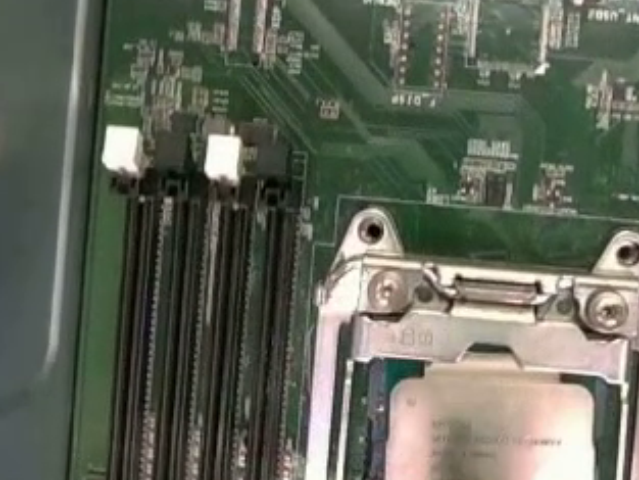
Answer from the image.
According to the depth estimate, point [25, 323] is 6.7 in from the camera.
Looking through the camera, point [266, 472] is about 7.1 in away.
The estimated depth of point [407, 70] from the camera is 6.9 in.
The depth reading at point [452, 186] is 6.8 in.
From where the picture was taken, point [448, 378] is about 6.6 in away.
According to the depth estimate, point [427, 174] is 6.9 in from the camera.
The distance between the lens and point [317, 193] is 7.0 in.
